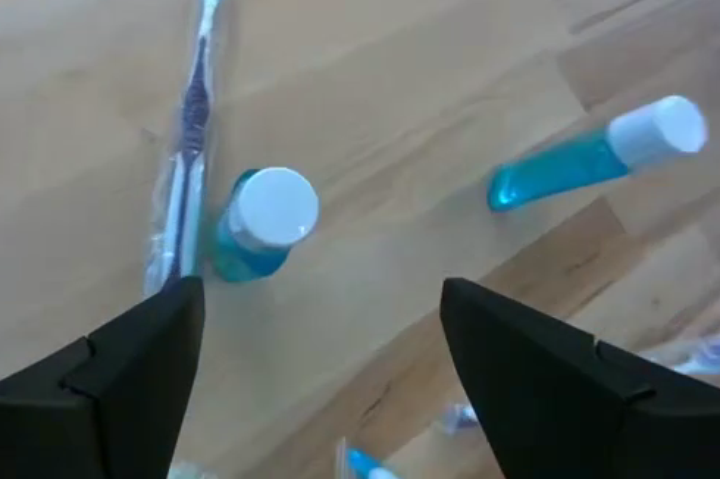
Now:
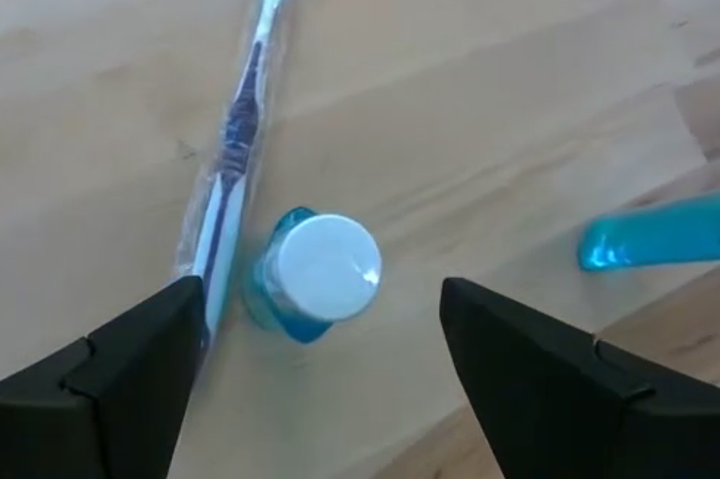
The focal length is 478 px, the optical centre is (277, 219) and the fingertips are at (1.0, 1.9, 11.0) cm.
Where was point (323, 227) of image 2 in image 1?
[270, 178]
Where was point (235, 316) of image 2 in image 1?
[206, 273]
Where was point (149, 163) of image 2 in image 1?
[115, 152]
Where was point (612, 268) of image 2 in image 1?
[515, 205]
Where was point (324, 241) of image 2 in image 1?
[273, 188]
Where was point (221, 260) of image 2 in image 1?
[189, 227]
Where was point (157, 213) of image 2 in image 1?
[127, 193]
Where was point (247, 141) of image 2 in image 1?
[202, 124]
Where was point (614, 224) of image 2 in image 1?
[515, 167]
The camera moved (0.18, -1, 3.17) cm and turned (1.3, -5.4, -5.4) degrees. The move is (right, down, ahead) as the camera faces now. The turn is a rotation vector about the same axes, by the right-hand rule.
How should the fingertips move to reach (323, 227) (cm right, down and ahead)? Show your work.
Match in image 1: (270, 178)
Lens distortion: small
Corrected for the turn = (270, 178) rotated by (-1.3, 5.4, 5.4) degrees = (318, 190)
Parallax in y = 190 - 227 = -37 px
Pixels from centre = 190 - 219 = -29 px
Depth = (focal length · move down - pixels from centre · move ahead) / parallax = (478 · (-1) - (-29) · 3.17) / (-37) = (-478 - (-91.93)) / (-37) = -386.07 / (-37) = 10.4 cm
Right of the camera = (x - centre x) · depth / focal length = (323 - 277) · 10.4 / 478 = 1.0 cm
Down from the camera = (y - centre y) · depth / focal length = (227 - 219) · 10.4 / 478 = 0.2 cm
Offset = (right, down, depth) - fingertips = (1.0, 0.2, 10.4) - (1.0, 1.9, 11.0) = (0.0, -1.7, -0.6) cm
Would the fingertips close on that exact spot? no
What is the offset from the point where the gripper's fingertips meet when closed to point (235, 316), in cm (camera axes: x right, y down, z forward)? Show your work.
Match in image 1: (206, 273)
Lens distortion: small
Corrected for the turn = (206, 273) rotated by (-1.3, 5.4, 5.4) degrees = (246, 279)
Parallax in y = 279 - 316 = -37 px
Pixels from centre = 279 - 219 = 60 px
Depth = (focal length · move down - pixels from centre · move ahead) / parallax = (478 · (-1) - 60 · 3.17) / (-37) = (-478 - 190.2) / (-37) = -668.2 / (-37) = 18.1 cm
Right of the camera = (x - centre x) · depth / focal length = (235 - 277) · 18.1 / 478 = -1.6 cm
Down from the camera = (y - centre y) · depth / focal length = (316 - 219) · 18.1 / 478 = 3.7 cm
Offset = (right, down, depth) - fingertips = (-1.6, 3.7, 18.1) - (1.0, 1.9, 11.0) = (-2.6, 1.8, 7.1) cm
Would the fingertips close on that exact spot? no
